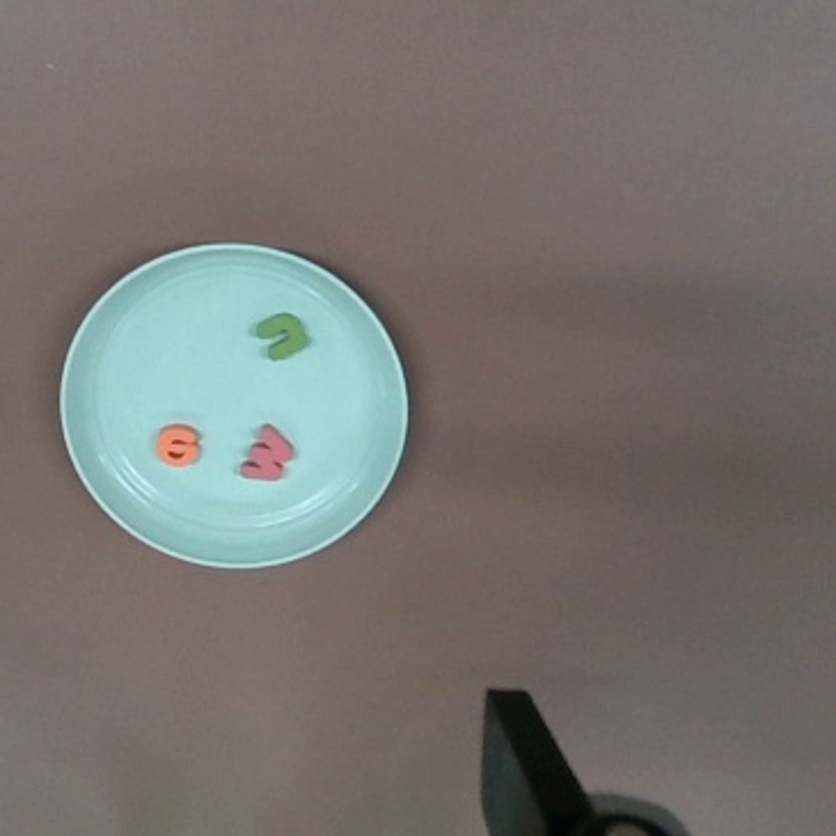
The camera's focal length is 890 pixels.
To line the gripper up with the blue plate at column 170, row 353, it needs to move 0.055m to the left.
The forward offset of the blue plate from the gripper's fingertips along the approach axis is 0.361m.
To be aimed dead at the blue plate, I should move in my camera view up.
